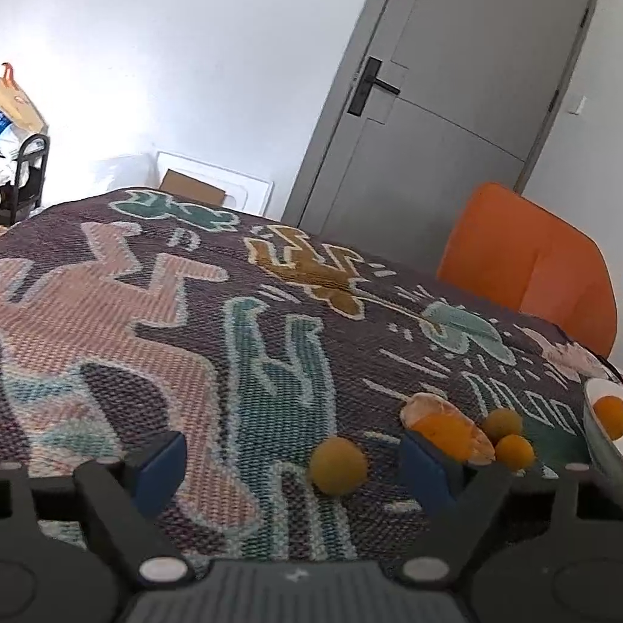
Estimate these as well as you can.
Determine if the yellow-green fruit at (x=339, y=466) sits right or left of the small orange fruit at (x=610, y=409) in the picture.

left

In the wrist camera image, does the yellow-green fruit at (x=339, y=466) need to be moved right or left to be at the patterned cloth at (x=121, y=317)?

left

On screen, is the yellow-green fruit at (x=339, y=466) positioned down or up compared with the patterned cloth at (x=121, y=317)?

down

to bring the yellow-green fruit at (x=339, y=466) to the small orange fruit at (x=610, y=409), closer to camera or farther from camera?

farther

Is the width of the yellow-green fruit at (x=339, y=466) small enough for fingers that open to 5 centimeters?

yes

